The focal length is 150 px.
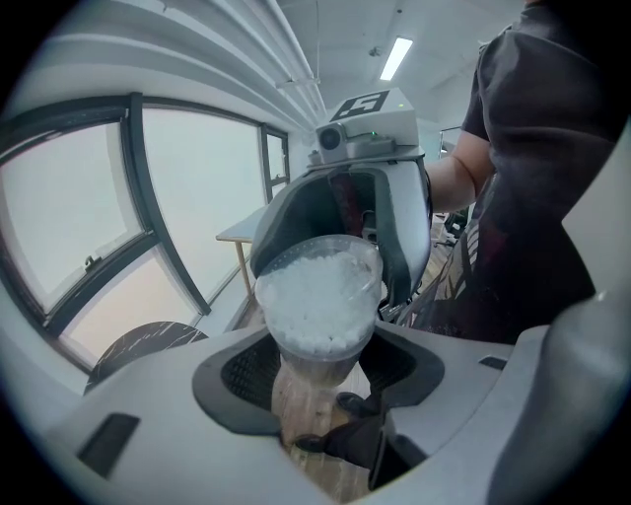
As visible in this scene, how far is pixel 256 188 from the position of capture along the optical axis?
6.156ft

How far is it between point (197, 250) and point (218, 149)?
0.97 meters

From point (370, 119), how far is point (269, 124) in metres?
2.49

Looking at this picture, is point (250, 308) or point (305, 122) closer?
point (250, 308)

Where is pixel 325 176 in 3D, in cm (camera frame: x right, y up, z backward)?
(0.6, 6.1, -11.3)

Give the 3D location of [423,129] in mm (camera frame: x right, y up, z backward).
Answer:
(2521, 2925, -2518)

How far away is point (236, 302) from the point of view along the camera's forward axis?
126.1 cm

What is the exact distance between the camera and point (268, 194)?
2.14 meters

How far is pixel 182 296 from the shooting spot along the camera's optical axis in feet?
3.05

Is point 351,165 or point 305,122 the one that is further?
point 305,122

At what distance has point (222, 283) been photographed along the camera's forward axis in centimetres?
138.4

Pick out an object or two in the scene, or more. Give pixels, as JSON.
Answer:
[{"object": "swab box", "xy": [317, 308]}]

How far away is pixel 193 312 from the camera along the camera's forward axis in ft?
3.39

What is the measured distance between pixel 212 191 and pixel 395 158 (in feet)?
5.12

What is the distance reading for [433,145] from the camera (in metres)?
2.69

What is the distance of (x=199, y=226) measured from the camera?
1070 millimetres

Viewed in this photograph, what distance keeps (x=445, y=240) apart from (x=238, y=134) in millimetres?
3603

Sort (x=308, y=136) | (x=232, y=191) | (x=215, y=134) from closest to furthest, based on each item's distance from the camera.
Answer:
(x=215, y=134)
(x=232, y=191)
(x=308, y=136)
